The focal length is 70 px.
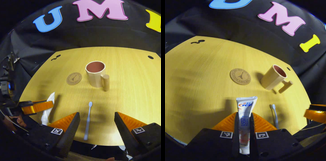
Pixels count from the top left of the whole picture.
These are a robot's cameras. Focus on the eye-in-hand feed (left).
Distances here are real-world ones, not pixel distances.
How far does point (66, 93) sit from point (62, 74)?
16.4cm

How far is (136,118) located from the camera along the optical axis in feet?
0.54

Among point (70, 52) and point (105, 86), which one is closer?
point (105, 86)

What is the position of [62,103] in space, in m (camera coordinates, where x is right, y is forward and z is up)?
(-0.085, 0.307, -0.114)

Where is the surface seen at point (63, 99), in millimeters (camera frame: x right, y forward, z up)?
(-80, 319, -97)

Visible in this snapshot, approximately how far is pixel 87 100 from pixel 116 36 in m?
0.56

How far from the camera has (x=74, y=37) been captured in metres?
0.54

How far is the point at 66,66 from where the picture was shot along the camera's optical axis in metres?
0.50

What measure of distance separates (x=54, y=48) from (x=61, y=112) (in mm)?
757

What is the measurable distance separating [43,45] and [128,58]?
2.895 ft

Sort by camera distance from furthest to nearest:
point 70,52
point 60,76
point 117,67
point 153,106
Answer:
point 70,52 → point 60,76 → point 117,67 → point 153,106

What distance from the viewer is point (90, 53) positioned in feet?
1.79

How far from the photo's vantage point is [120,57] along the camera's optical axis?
42.1cm

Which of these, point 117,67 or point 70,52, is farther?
point 70,52

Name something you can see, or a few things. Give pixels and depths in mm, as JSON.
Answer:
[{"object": "toothbrush", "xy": [88, 120], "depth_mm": 224}, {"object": "worktop", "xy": [142, 89], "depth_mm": 230}, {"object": "toothpaste", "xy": [48, 111], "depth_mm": 220}, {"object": "coaster", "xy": [74, 78], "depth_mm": 388}, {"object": "cup", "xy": [96, 73], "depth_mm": 244}]

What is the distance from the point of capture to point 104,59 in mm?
441

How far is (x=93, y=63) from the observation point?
29.6cm

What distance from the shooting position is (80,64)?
0.47 meters
